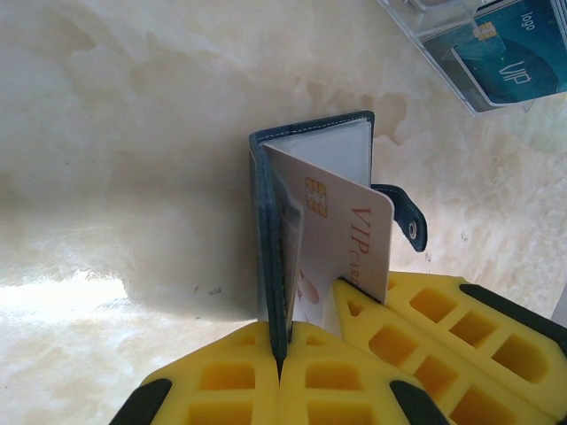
3D distance between the thin white plastic VIP card @ (345, 222) and the spot at (560, 310) (centimeters) ... 71.2
3D distance between the spot at (143, 249) and the spot at (92, 28) (centimeters) ... 7.5
3D distance between the spot at (159, 118) and the spot at (359, 288) (centimeters) ... 8.9
